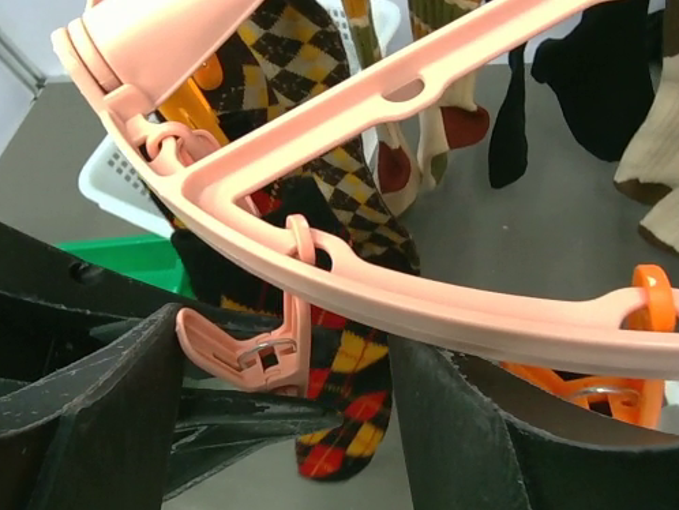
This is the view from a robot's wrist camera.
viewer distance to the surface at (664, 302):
10 cm
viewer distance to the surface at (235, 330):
16 cm
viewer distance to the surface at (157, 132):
14 cm
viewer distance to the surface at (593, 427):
7 cm
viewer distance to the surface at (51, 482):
6 cm
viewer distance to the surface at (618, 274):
49 cm
